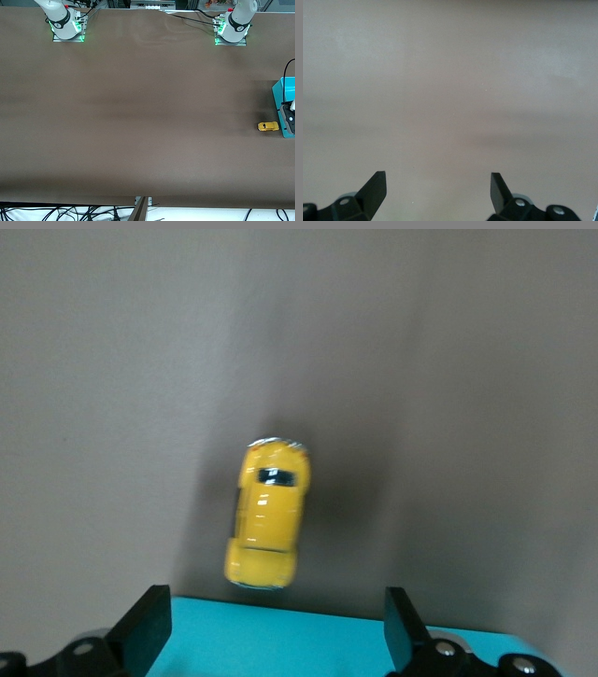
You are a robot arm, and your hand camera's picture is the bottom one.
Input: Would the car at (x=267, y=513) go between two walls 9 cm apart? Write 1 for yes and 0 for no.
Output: 1
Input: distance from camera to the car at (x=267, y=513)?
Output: about 22.8 cm
